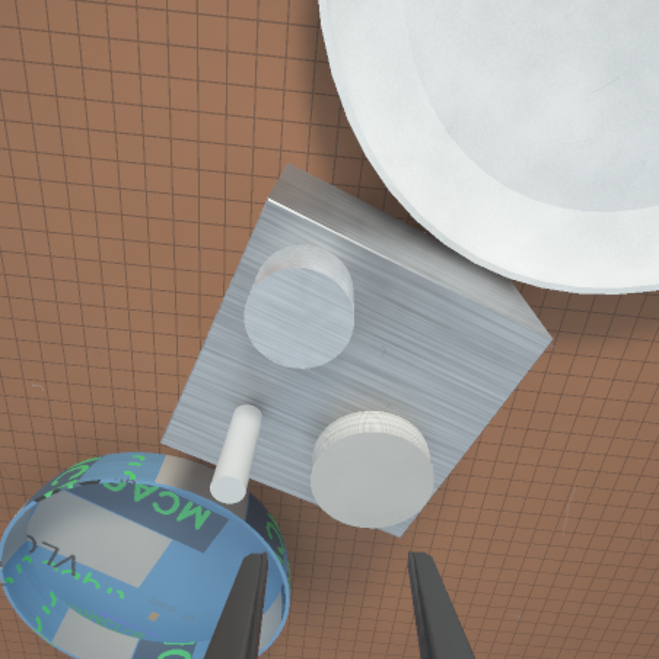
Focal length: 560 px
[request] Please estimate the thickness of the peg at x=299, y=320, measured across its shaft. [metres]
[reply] 0.030 metres
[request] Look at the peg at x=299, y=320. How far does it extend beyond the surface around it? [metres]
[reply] 0.020 metres
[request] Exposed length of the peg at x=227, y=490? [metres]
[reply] 0.037 metres
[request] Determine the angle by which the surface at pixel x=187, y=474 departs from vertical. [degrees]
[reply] 8°
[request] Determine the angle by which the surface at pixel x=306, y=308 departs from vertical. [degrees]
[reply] 90°
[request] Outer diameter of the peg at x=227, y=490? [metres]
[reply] 0.010 metres
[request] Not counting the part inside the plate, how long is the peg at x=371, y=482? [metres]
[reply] 0.012 metres
